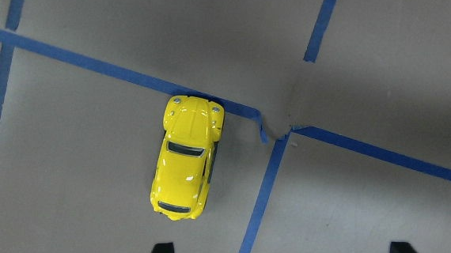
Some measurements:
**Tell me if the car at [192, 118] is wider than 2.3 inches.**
no

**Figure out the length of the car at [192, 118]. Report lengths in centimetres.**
10.6 centimetres

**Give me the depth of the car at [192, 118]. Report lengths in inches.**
11.5 inches

